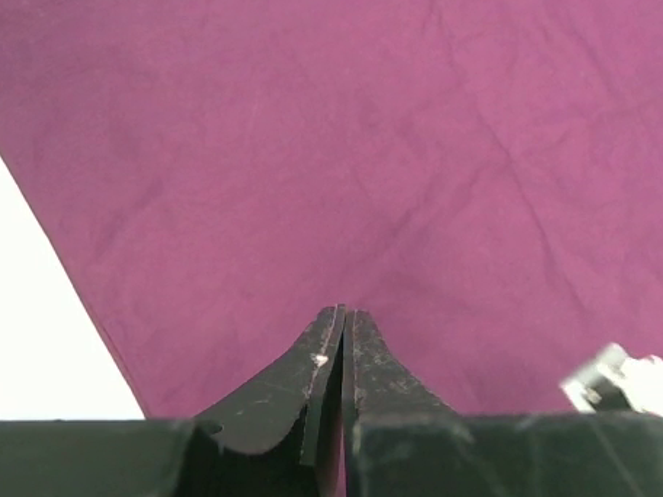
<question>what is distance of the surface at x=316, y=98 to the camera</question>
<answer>The depth is 15.1 inches.</answer>
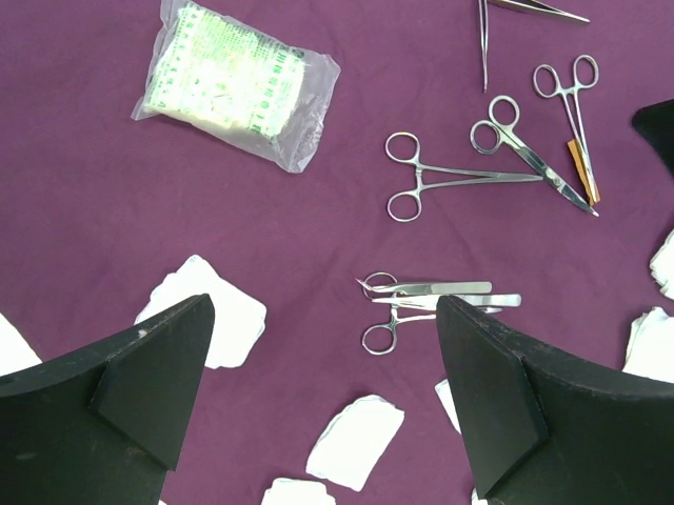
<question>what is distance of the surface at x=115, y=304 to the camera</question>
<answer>The depth is 11.3 inches.</answer>
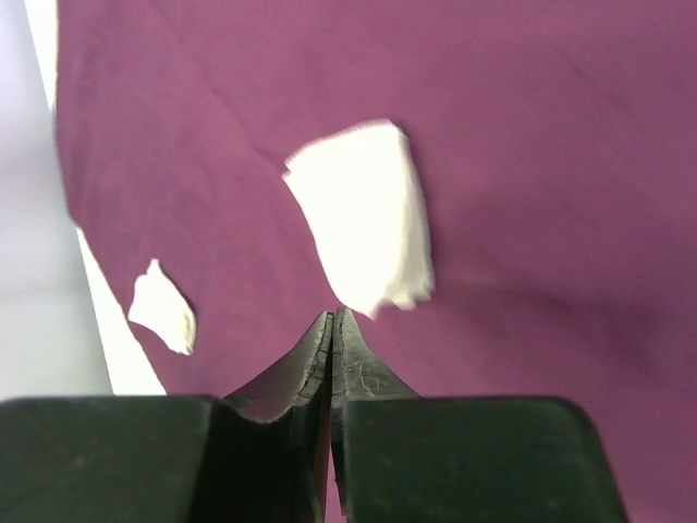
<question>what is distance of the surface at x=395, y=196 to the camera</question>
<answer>The depth is 6.6 inches.</answer>
